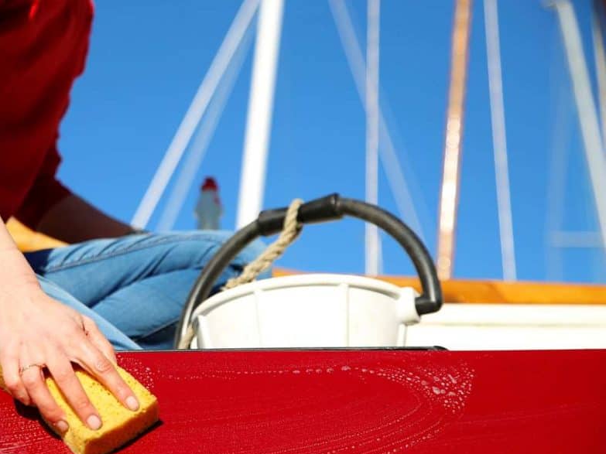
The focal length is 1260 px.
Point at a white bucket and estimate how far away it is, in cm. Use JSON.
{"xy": [306, 314], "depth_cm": 150.9}
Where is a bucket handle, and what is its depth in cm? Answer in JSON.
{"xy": [319, 215], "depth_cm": 163.1}
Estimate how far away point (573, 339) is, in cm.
197.4
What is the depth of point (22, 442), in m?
1.182
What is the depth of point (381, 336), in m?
1.526
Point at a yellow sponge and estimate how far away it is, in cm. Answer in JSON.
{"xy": [107, 411], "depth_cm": 117.7}
